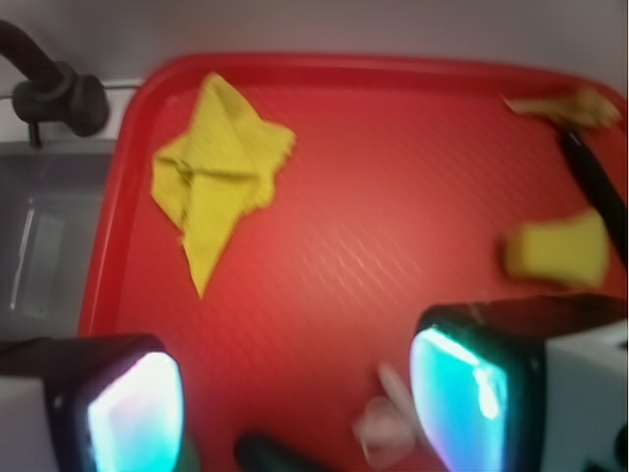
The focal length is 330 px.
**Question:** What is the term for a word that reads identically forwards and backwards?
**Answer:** Such a word is called a palindrome.

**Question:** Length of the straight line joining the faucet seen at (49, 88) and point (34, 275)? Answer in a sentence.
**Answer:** The distance of the faucet seen at (49, 88) from point (34, 275) is about 14 centimetres.

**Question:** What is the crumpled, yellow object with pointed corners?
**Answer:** A piece of cloth.

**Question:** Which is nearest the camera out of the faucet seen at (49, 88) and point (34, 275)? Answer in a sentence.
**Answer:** Of the faucet seen at (49, 88) and point (34, 275), nearest the camera position is the faucet seen at (49, 88).

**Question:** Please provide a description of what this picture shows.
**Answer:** A robot's gripper, with two glowing fingertips, is positioned above a red tray that holds a crumpled yellow cloth and several other items, beside a grey basin with a dark faucet.

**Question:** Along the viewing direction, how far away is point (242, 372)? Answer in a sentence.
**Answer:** As far as I can tell, point (242, 372) is 20 centimetres from the camera.

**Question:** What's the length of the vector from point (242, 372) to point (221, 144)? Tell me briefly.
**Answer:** The distance separating point (242, 372) and point (221, 144) is roughly 15 centimetres.

